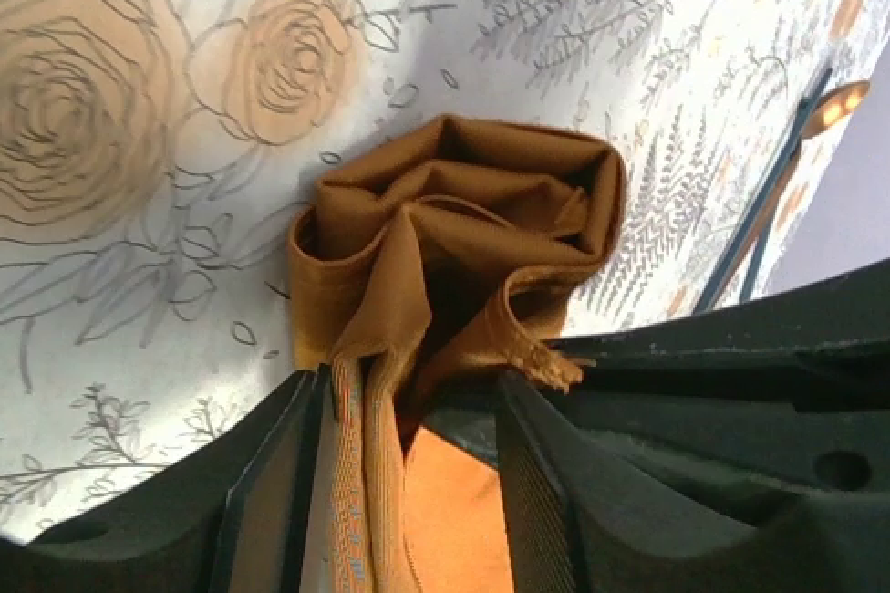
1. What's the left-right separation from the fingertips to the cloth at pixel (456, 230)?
Right: 0.9 cm
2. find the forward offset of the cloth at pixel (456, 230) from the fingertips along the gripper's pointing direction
Around 2.3 cm
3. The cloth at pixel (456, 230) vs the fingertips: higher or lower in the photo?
Higher
